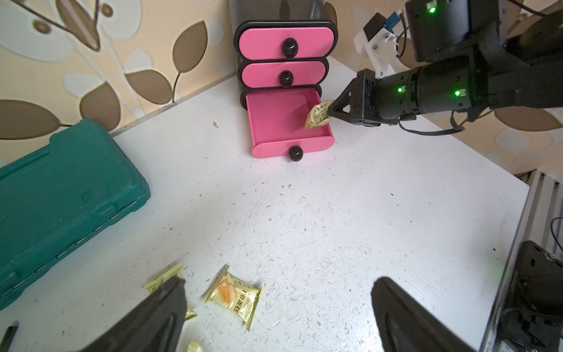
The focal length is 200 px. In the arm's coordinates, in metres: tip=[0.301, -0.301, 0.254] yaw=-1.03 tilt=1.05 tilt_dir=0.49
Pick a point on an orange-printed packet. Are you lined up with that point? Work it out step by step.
Orange-printed packet: pixel (231, 292)
Spot straight below the gripper: (266, 303)
Gap right in the picture ≈ -0.051 m
Gap up in the picture ≈ 0.012 m
Picture right, in the arm's axes = (cos(yaw), sin(yaw)) = (cos(-1.03), sin(-1.03)) = (0.515, -0.857)
Picture up, in the arm's axes = (-sin(yaw), cos(yaw)) = (0.857, 0.515)
Move = gap right * picture right + gap up * picture up = -0.051 * (0.515, -0.857) + 0.012 * (0.857, 0.515) = (-0.016, 0.050) m
Goal = tip + move = (0.301, -0.301) + (-0.016, 0.050) = (0.285, -0.251) m
Length of the move = sqrt((-0.016)^2 + 0.050^2) = 0.052 m
Lined up (within 0.02 m)? 0.052 >= 0.02, so no
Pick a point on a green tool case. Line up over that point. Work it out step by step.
Green tool case: pixel (71, 188)
Spot straight below the gripper: (266, 303)
Gap right in the picture ≈ -0.304 m
Gap up in the picture ≈ 0.137 m
Picture right, in the arm's axes = (cos(yaw), sin(yaw)) = (cos(-1.03), sin(-1.03)) = (0.515, -0.857)
Picture up, in the arm's axes = (-sin(yaw), cos(yaw)) = (0.857, 0.515)
Move = gap right * picture right + gap up * picture up = -0.304 * (0.515, -0.857) + 0.137 * (0.857, 0.515) = (-0.039, 0.331) m
Goal = tip + move = (0.301, -0.301) + (-0.039, 0.331) = (0.262, 0.030) m
Length of the move = sqrt((-0.039)^2 + 0.331^2) = 0.333 m
Lined up before the move (within 0.02 m)? 0.333 >= 0.02, so no
